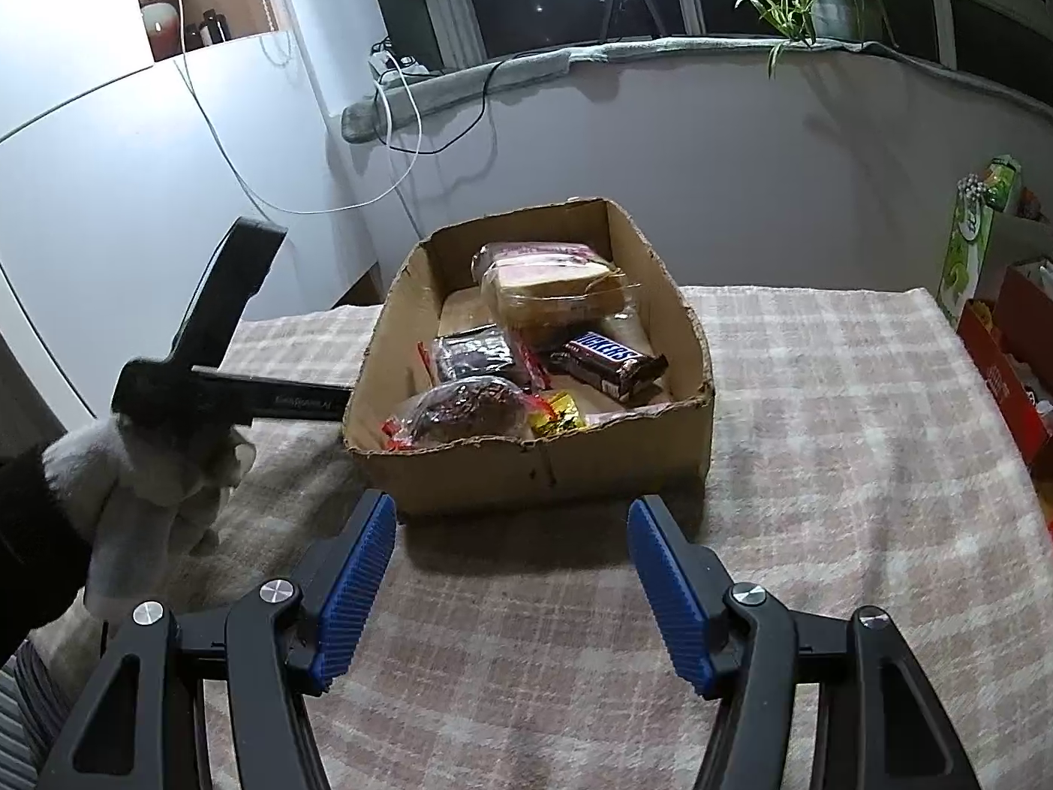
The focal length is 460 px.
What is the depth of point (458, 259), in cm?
38.8
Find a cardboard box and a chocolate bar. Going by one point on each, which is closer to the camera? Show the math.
Cardboard box: at (648, 452), depth ≈ 18.2 cm
Chocolate bar: at (611, 367), depth ≈ 24.5 cm
Comparison: 18.2 < 24.5
Closer to the camera: cardboard box
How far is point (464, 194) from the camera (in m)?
0.737
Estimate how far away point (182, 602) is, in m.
0.207
